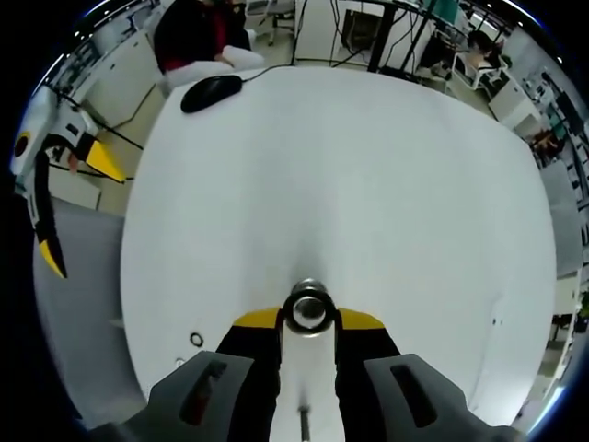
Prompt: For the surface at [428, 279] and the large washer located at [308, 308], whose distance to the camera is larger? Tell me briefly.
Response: The surface at [428, 279] is the more distant one.

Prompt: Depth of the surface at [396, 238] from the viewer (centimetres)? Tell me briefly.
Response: 19.9 cm, roughly.

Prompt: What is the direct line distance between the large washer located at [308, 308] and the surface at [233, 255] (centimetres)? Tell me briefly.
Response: roughly 10.4 cm

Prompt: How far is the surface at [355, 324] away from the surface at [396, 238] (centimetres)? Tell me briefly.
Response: Estimated: 14.4 cm.

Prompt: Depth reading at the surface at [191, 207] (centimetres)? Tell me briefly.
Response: I'd estimate 20.6 cm.

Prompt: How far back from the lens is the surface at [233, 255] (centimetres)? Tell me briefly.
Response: Looks like 19.3 cm.

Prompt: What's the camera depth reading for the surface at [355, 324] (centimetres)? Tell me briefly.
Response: I'd estimate 8.3 cm.

